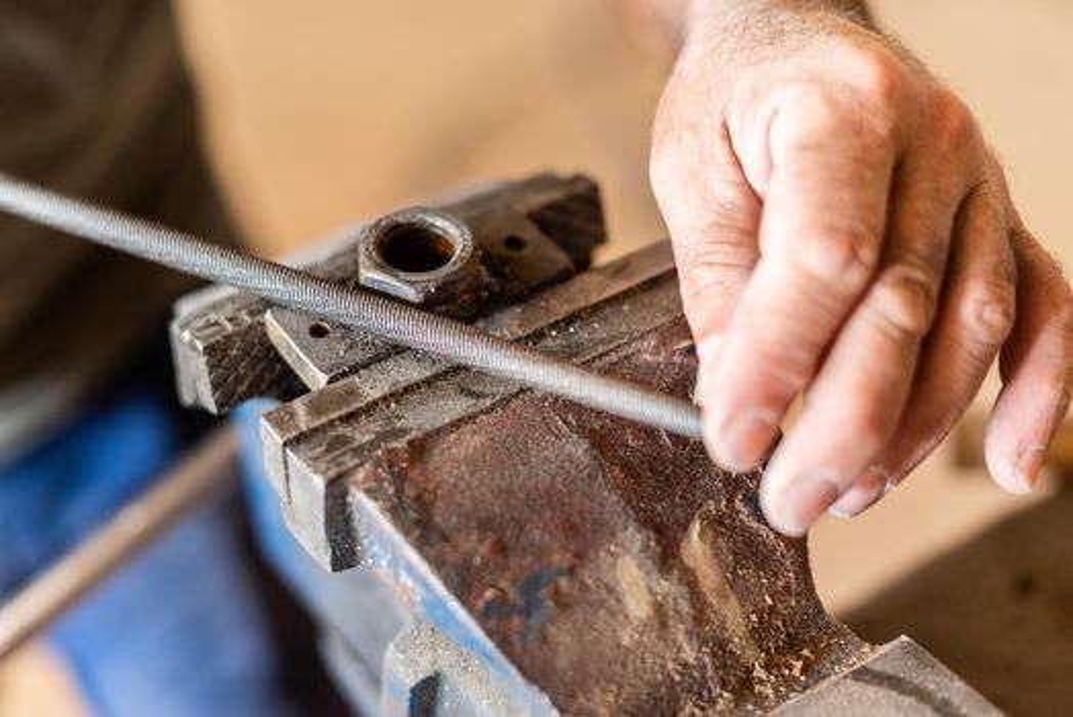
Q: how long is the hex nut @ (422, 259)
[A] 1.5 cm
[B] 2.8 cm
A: B
